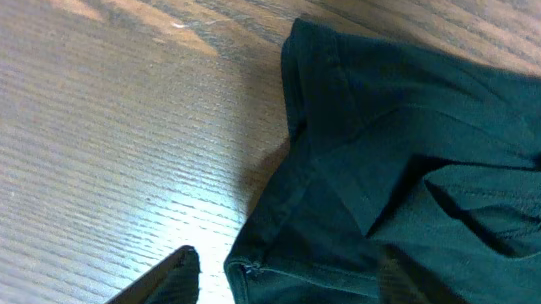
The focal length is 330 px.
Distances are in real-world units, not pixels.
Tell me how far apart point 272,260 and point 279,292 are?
19 mm

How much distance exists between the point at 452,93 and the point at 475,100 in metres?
0.013

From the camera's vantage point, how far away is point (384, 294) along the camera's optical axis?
0.088 meters

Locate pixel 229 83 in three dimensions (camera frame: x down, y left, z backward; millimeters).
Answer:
(-35, 21, -169)

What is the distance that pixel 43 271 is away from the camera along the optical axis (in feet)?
0.571

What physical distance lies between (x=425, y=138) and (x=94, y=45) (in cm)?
17.6

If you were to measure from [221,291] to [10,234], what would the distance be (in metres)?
0.113

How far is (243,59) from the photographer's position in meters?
0.168

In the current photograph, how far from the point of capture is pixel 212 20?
0.166m

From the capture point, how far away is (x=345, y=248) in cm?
16.8

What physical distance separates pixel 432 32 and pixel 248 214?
13.7 centimetres

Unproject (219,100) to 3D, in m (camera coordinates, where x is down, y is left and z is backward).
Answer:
(-0.027, 0.026, -0.169)

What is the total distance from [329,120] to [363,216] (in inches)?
2.09

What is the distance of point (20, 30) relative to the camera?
16.6 centimetres

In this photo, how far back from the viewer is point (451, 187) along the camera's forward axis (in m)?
0.167

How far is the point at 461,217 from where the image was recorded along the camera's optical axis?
16.7cm

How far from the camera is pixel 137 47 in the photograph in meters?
0.167

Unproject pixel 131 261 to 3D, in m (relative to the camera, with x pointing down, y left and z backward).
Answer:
(0.058, 0.073, -0.174)
